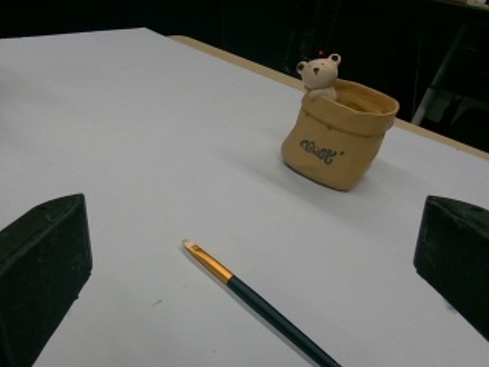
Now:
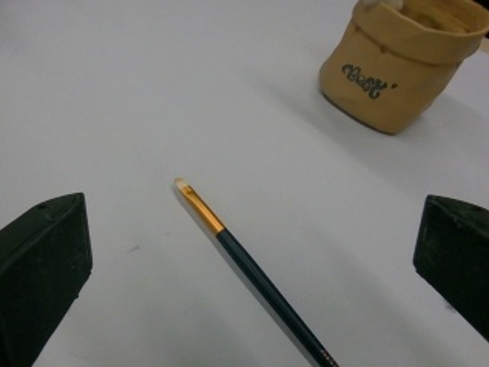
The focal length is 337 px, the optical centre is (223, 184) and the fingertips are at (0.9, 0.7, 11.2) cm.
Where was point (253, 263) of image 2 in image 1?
[264, 301]
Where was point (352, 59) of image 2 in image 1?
[307, 136]
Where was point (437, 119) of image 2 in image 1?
[376, 177]
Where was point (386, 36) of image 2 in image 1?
[330, 118]
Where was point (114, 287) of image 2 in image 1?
[146, 337]
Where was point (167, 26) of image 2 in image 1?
[147, 120]
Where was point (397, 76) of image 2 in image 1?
[343, 146]
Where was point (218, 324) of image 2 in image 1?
[244, 357]
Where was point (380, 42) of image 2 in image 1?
[326, 122]
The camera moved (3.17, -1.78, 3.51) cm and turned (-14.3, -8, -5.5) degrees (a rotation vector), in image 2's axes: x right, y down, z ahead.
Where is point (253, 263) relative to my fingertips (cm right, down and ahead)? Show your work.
Same point in image 1: (264, 301)
Lens distortion: small
Without the rotation = (264, 301) rotated by (14.3, 8, 5.5) degrees = (302, 220)
Parallax in x = 302 − 253 = 49 px
Pixels from centre = 302 − 223 = 79 px
Depth = (focal length × move right − pixels from centre × move ahead) / parallax = (337 × 3.17 − 79 × 3.51) / 49 = (1068.29 − 277.29) / 49 = 791 / 49 = 16.1 cm
Right of the camera = (x − centre x) × depth / focal length = (253 − 223) × 16.1 / 337 = 1.4 cm
Down from the camera = (y − centre y) × depth / focal length = (263 − 184) × 16.1 / 337 = 3.8 cm
From the fingertips = (right, down, depth) − fingertips = (1.4, 3.8, 16.1) − (0.9, 0.7, 11.2) = (0.5, 3.1, 4.9) cm
Between the fingers? no
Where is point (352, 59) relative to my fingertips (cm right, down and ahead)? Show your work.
Same point in image 1: (307, 136)
Lens distortion: small
Without the rotation = (307, 136) rotated by (14.3, 8, 5.5) degrees = (376, 52)
Parallax in x = 376 − 352 = 24 px
Pixels from centre = 376 − 223 = 153 px
Depth = (focal length × move right − pixels from centre × move ahead) / parallax = (337 × 3.17 − 153 × 3.51) / 24 = (1068.29 − 537.03) / 24 = 531.26 / 24 = 22.1 cm
Right of the camera = (x − centre x) × depth / focal length = (352 − 223) × 22.1 / 337 = 8.5 cm
Down from the camera = (y − centre y) × depth / focal length = (59 − 184) × 22.1 / 337 = -8.2 cm
From the fingertips = (right, down, depth) − fingertips = (8.5, -8.2, 22.1) − (0.9, 0.7, 11.2) = (7.6, -8.9, 10.9) cm
Between the fingers? no
